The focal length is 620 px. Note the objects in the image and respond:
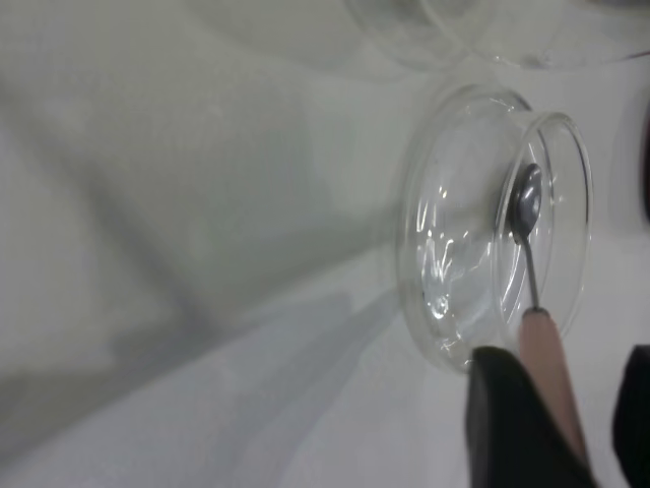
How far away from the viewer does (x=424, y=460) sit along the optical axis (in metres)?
0.20

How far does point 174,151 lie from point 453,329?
124mm

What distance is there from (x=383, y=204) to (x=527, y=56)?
0.11 m

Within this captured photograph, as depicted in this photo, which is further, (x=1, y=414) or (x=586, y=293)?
(x=586, y=293)

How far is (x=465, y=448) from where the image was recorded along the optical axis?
90mm

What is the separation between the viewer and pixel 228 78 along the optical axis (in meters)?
0.13

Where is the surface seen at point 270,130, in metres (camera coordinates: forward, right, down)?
(0.138, -0.014, -0.027)

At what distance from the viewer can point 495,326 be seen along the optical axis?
23.4 cm

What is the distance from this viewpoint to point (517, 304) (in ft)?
0.81

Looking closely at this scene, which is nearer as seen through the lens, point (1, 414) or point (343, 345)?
point (1, 414)

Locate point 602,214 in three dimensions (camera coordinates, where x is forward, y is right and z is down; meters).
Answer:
(0.321, 0.138, -0.019)

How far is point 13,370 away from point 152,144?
0.04 meters

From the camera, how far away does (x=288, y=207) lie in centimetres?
14.5

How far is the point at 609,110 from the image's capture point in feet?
1.03

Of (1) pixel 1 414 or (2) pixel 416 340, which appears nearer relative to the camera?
(1) pixel 1 414

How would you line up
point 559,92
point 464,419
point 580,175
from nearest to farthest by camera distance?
point 464,419, point 559,92, point 580,175

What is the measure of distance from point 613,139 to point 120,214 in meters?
0.28

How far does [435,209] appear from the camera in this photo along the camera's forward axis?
0.638 feet

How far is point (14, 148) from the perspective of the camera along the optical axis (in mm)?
97

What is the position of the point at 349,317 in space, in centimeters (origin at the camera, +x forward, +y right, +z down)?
(16.6, 0.5, 1.8)

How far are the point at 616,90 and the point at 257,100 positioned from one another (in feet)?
0.82

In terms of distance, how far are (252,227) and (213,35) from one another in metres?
0.04

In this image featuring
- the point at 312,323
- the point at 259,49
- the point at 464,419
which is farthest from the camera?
the point at 312,323
